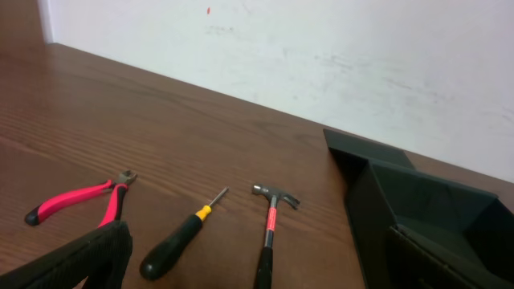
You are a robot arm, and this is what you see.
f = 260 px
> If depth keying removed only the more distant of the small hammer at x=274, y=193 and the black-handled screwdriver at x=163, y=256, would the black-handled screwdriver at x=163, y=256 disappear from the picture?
No
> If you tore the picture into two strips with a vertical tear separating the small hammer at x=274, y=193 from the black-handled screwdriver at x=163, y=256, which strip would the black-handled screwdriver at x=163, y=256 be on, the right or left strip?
Left
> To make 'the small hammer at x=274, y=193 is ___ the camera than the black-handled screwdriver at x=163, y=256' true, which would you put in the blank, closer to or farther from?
Farther from
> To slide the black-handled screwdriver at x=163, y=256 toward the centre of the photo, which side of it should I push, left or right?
Left
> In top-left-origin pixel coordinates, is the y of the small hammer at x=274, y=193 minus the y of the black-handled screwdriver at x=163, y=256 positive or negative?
Negative
